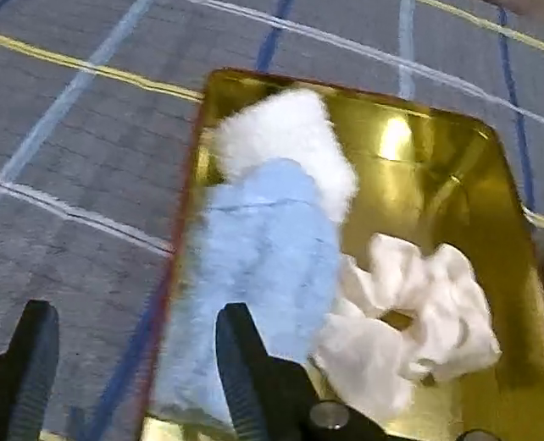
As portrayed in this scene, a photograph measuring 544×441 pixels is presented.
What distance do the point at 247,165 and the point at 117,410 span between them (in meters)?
0.12

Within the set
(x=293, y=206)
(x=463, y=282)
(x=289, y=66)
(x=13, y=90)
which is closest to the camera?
(x=293, y=206)

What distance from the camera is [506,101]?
0.38 m

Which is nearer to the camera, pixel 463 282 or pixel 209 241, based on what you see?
pixel 209 241

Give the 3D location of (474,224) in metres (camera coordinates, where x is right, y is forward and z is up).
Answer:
(0.120, 0.291, -0.004)

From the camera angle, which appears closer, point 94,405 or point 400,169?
point 94,405

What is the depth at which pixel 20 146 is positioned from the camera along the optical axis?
0.855 ft

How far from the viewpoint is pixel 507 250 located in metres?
0.25

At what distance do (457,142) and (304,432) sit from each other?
0.829 ft

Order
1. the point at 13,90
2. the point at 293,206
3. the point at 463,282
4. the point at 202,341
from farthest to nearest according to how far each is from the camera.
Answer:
the point at 13,90 → the point at 463,282 → the point at 293,206 → the point at 202,341

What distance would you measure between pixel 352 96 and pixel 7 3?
26.4 cm

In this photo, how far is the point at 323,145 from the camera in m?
0.25

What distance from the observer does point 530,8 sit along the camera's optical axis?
45.0 cm

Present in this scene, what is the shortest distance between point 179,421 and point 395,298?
0.11 m

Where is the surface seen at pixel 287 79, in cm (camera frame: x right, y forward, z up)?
(1.0, 26.5, 7.2)

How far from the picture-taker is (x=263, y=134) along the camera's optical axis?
24.2 cm

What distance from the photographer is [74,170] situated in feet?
0.85

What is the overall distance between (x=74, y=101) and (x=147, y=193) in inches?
3.23

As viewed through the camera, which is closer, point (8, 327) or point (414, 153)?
point (8, 327)

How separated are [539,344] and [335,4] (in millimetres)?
309

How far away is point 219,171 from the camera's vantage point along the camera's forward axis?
0.25 m

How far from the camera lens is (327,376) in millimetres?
223

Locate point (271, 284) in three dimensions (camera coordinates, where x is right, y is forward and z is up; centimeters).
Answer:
(0.0, 19.9, -2.5)
